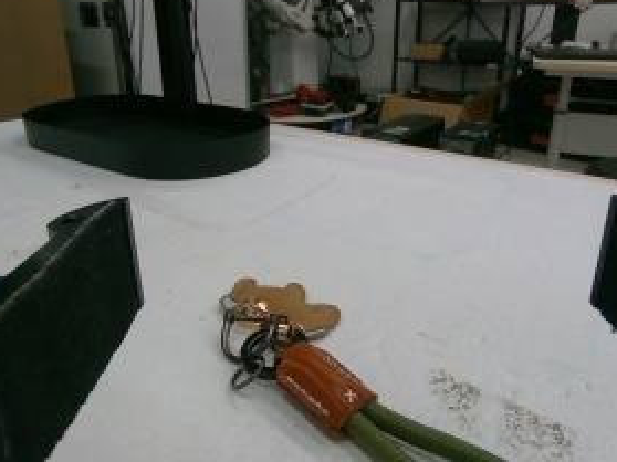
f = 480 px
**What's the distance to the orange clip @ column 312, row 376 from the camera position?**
16.8 centimetres

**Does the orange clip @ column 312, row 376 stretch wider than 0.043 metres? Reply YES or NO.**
NO

